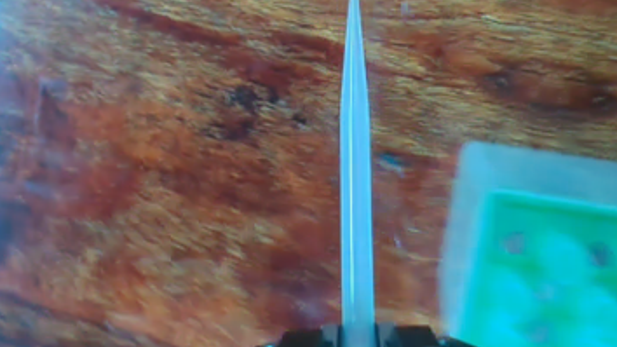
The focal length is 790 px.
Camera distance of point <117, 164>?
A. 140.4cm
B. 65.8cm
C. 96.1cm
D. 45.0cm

D

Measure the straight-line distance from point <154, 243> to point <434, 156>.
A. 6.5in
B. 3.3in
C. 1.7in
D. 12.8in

A

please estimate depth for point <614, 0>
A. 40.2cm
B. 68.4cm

A

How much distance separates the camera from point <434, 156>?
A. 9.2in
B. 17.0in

B

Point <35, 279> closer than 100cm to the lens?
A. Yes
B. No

A

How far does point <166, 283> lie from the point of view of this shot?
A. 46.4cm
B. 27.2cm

A

